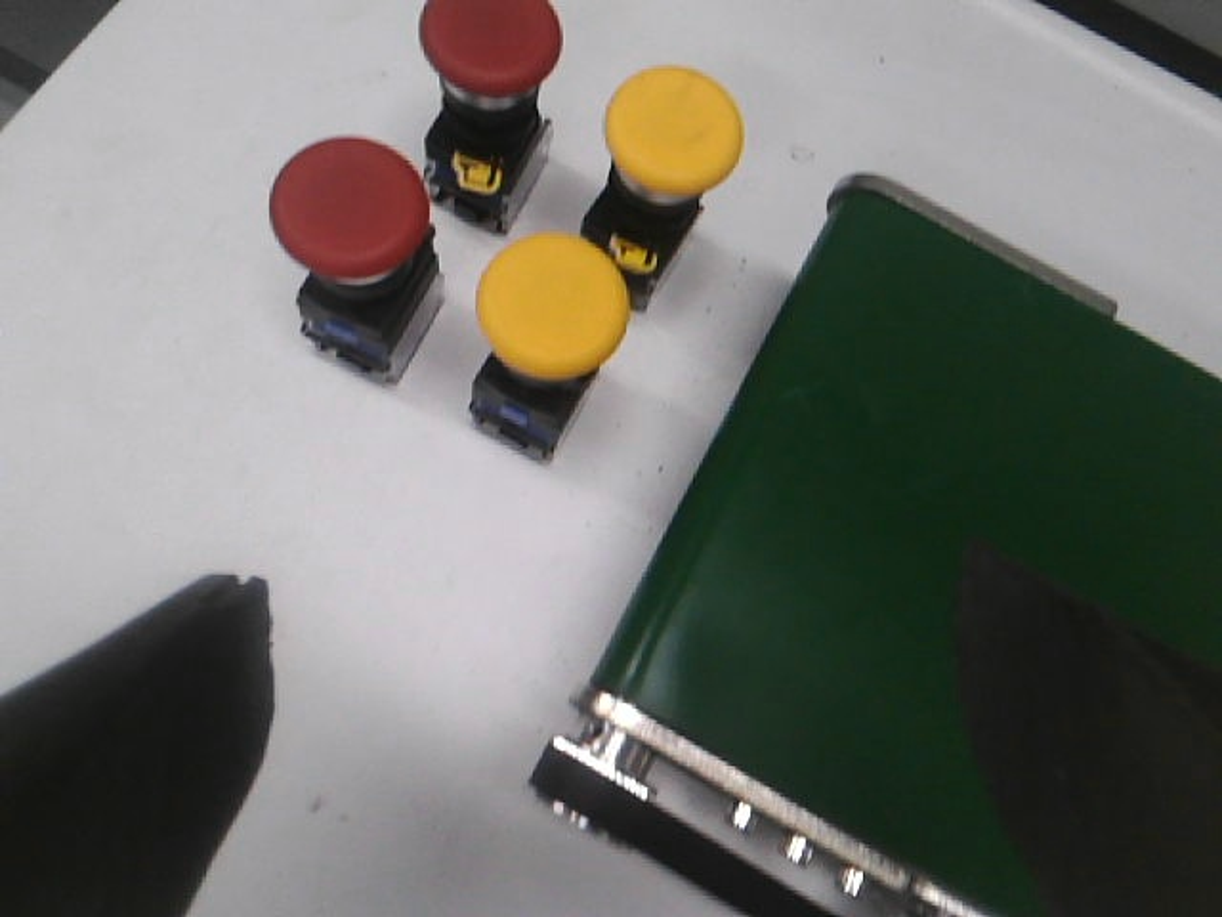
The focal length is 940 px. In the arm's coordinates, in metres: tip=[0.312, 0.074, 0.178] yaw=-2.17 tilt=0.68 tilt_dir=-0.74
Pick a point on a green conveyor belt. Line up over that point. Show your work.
Green conveyor belt: pixel (915, 553)
Spot straight below the gripper: (525, 707)
Gap right in the picture ≈ 0.089 m
Gap up in the picture ≈ 0.038 m
Picture right, in the arm's axes = (cos(yaw), sin(yaw)) = (cos(-2.17), sin(-2.17)) = (-0.564, -0.826)
Picture up, in the arm's axes = (-sin(yaw), cos(yaw)) = (0.826, -0.564)
Move = gap right × picture right + gap up × picture up = 0.089 × (-0.564, -0.826) + 0.038 × (0.826, -0.564) = (-0.019, -0.095) m
New position = tip + move = (0.312, 0.074) + (-0.019, -0.095) = (0.293, -0.021) m
Length of the move = √((-0.019)² + (-0.095)²) = 0.097 m
Lined up before the move (within 0.02 m)? 0.097 ≥ 0.02, so no
